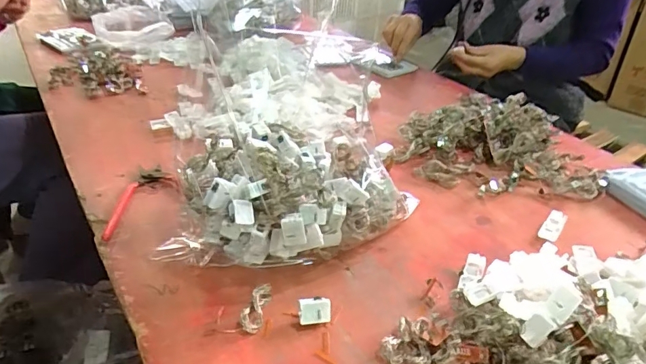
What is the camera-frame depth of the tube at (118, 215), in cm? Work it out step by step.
Edges: (135, 181), (102, 240)
Physical span across the line of sight ≈ 7.5 cm
Apparent span = √((135 - 102)² + (240 - 181)²) = 68 px
Focal length ≈ 460 px
Distance from the camera = focal length × physical span / apparent span = 460 × 7.5 / 68 = 50.7 cm
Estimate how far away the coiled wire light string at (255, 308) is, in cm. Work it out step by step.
Edges: (263, 283), (248, 333)
Physical span across the line of sight ≈ 4.6 cm
Apparent span = √((263 - 248)² + (333 - 283)²) = 52 px
Distance from the camera = focal length × physical span / apparent span = 460 × 4.6 / 52 = 40.7 cm
